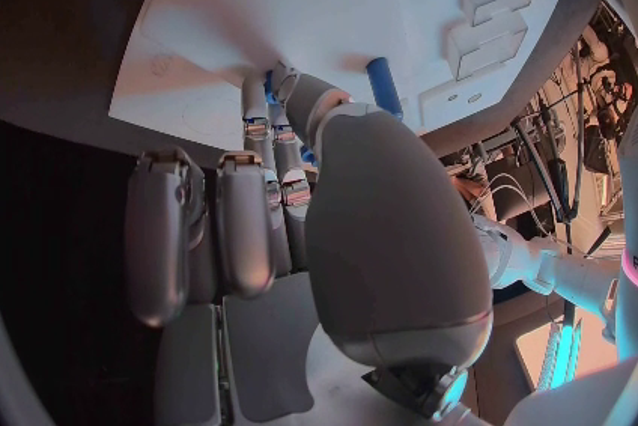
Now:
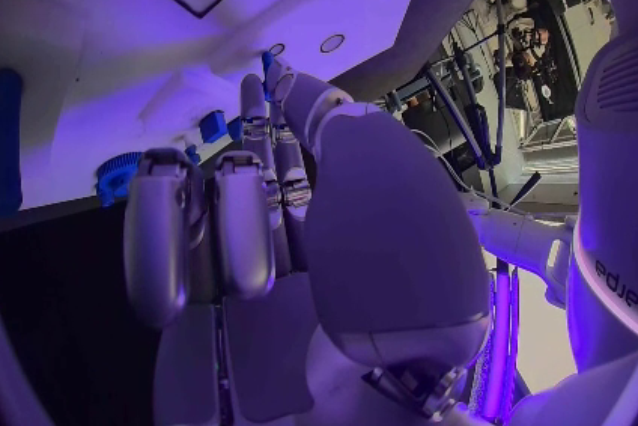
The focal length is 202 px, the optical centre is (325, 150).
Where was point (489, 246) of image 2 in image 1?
[559, 286]
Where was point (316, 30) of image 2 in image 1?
[471, 91]
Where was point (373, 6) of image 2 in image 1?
[498, 80]
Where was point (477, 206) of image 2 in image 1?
[552, 249]
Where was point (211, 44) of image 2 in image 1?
[431, 89]
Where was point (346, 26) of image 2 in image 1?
[483, 90]
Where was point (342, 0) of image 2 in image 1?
[488, 78]
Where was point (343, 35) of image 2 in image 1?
[480, 95]
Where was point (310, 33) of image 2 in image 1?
[469, 93]
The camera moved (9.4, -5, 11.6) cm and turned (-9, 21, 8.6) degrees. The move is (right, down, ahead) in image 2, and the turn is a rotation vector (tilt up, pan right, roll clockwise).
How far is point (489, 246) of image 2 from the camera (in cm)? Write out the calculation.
In image 1: (559, 286)
Lens distortion: too large to triangulate
Depth ≈ 36.0 cm
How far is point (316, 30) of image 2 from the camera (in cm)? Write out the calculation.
In image 1: (471, 91)
Lens distortion: too large to triangulate
Depth ≈ 13.8 cm
